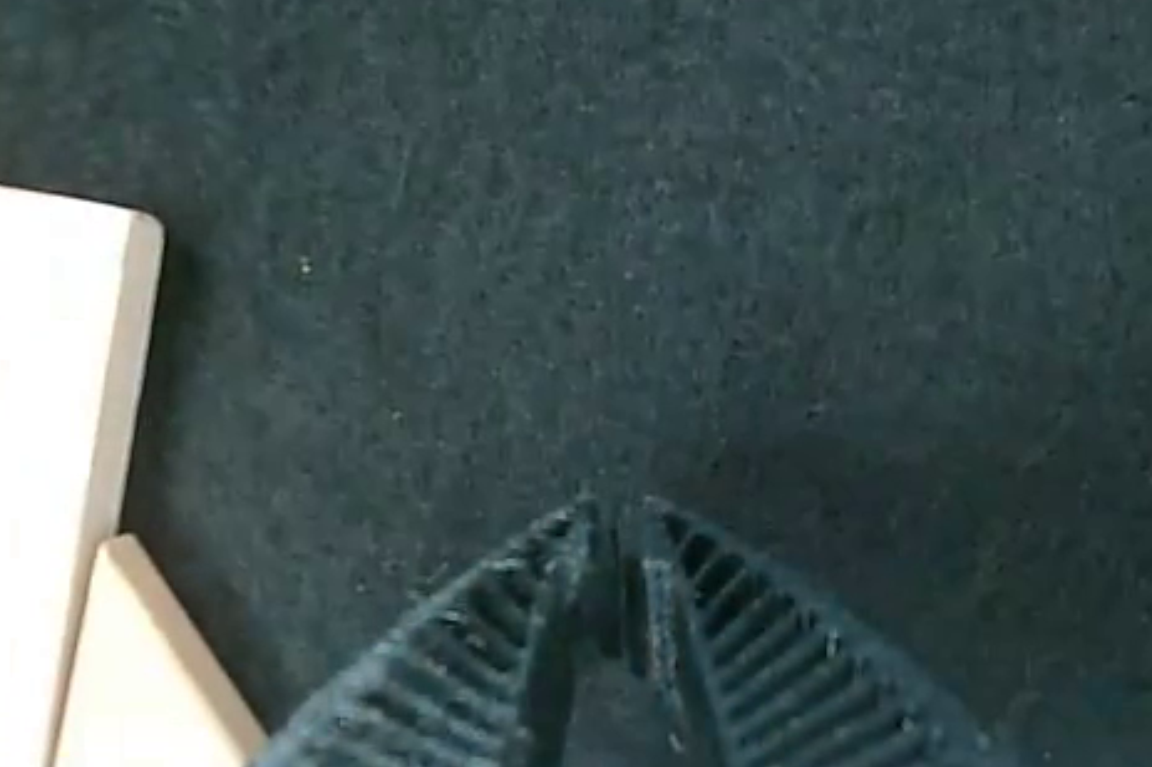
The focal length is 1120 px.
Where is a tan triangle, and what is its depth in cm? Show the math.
Pixel: (142, 711)
Opposite edges: (68, 684), (255, 720)
Apparent size = sqrt((255 - 68)^2 + (720 - 684)^2) = 190 px
Physical size ≈ 2.1 cm
Depth = focal length * physical size / apparent size = 1120 * 2.1 / 190 = 12.4 cm
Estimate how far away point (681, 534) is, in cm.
12.2
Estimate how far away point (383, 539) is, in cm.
13.8
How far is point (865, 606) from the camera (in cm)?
13.9
